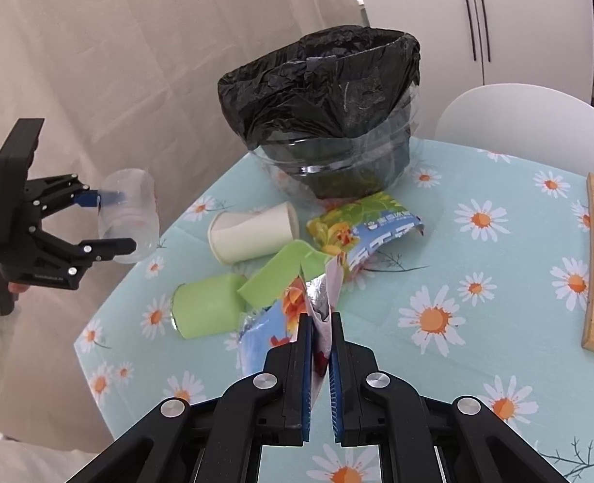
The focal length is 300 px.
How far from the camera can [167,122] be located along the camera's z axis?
0.625 metres

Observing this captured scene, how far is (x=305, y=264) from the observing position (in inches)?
11.51

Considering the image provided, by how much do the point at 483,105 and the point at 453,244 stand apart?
0.293 metres

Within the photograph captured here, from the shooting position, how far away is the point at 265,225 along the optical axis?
1.053 feet

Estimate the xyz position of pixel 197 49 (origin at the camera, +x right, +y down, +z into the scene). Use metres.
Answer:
(-0.257, -0.482, 0.610)

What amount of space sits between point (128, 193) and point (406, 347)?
0.284m

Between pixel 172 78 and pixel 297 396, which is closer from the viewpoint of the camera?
pixel 297 396

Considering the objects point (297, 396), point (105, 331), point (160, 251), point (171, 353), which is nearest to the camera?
point (297, 396)

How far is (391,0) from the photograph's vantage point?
0.908m

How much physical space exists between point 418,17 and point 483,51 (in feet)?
0.991

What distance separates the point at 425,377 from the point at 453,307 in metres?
0.070

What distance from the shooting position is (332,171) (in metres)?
0.304

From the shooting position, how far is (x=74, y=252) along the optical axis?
7.78 inches

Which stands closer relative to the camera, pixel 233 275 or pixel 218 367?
pixel 218 367

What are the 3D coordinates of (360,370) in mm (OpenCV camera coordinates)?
(18, 38, 80)

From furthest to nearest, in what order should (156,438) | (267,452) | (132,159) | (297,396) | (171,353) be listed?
1. (132,159)
2. (171,353)
3. (267,452)
4. (297,396)
5. (156,438)

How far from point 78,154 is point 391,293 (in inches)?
25.09

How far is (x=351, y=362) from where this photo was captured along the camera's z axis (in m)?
0.084

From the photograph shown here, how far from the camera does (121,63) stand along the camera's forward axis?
0.489m

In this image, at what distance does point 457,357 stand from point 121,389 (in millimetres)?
376

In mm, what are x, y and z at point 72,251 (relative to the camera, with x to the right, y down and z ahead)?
(-187, 7, 196)

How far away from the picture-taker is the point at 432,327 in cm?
23.2
